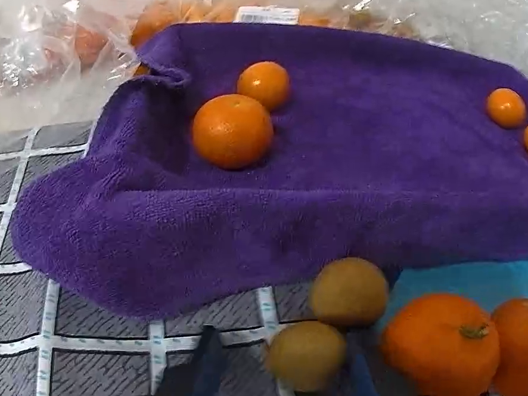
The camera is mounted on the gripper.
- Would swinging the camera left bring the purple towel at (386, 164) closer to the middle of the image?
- no
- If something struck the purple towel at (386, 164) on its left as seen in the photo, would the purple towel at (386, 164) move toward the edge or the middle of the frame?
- the edge
